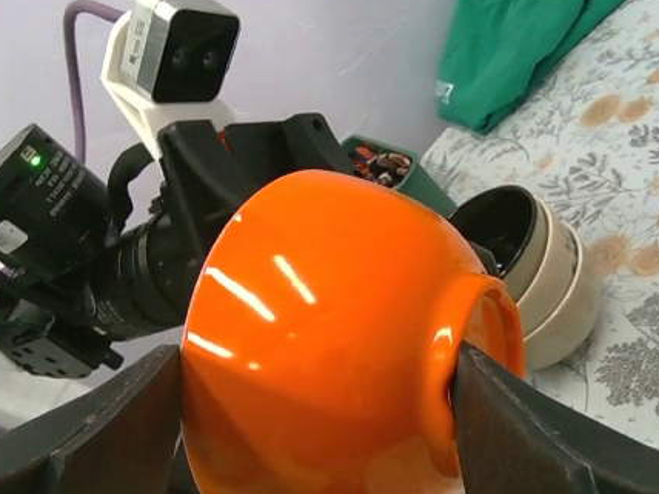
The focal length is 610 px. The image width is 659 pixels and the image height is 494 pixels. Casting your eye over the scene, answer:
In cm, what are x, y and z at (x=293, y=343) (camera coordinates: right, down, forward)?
(-0.8, 2.2, 13.9)

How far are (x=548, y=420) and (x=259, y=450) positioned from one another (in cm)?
7.1

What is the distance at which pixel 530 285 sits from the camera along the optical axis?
366mm

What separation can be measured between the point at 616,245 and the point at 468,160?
0.896 ft

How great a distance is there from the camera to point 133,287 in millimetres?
291

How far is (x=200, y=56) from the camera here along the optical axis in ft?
0.869

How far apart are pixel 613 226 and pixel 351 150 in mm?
399

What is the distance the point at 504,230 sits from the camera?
0.439 metres

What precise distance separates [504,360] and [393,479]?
5.3cm

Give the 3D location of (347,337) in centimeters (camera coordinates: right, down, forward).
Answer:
(0.4, 2.1, 14.0)

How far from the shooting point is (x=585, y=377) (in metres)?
0.407

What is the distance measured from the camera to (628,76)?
22.65 inches

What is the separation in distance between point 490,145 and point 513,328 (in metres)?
0.548

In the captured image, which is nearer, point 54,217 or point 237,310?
point 237,310

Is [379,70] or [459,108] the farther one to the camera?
[379,70]

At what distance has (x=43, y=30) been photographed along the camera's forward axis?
26.38 inches

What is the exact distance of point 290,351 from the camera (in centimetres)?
13.8

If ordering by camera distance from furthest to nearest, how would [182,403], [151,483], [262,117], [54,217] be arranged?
[262,117] > [54,217] > [182,403] > [151,483]

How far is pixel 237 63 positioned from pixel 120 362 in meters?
0.488

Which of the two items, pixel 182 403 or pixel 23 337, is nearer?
pixel 182 403

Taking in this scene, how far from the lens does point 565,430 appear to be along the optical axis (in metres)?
0.089

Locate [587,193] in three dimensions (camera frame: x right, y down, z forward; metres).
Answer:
(0.220, -0.046, 0.520)

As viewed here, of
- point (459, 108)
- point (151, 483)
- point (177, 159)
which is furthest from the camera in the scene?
point (459, 108)
